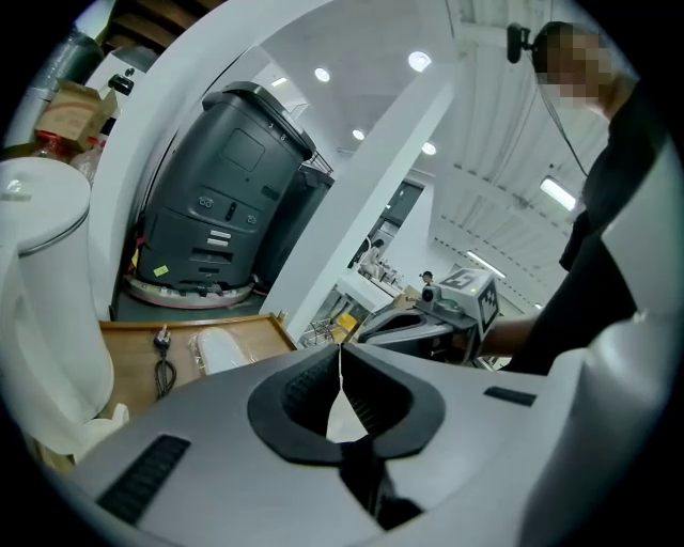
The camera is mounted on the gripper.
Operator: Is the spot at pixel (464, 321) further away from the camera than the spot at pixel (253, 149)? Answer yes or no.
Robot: no
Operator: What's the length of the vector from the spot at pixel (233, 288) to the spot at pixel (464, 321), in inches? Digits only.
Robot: 40.5
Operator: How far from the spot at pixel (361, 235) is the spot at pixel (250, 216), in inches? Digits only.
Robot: 22.5
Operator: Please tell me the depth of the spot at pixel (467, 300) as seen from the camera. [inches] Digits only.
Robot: 6.1
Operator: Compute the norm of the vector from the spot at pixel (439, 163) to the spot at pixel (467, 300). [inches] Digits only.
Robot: 107.5
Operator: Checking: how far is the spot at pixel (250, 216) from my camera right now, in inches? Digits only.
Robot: 27.3
